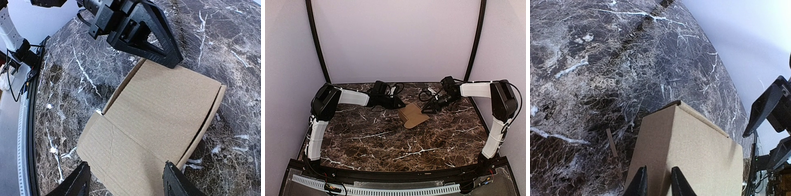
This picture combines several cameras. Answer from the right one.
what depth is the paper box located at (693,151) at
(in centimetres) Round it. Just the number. 12
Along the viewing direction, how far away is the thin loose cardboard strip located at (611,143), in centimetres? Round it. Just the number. 13
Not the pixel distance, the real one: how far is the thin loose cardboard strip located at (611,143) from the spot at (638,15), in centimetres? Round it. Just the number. 23
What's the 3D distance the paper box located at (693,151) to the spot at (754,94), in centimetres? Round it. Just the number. 57
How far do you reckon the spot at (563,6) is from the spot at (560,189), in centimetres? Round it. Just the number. 22
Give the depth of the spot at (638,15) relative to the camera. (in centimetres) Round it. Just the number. 23
